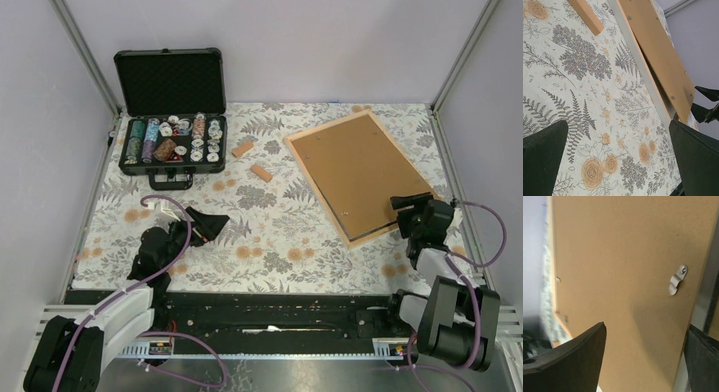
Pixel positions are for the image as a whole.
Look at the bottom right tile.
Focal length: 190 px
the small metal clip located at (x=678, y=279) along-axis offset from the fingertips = 3.3 centimetres.
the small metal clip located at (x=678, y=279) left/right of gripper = Right.
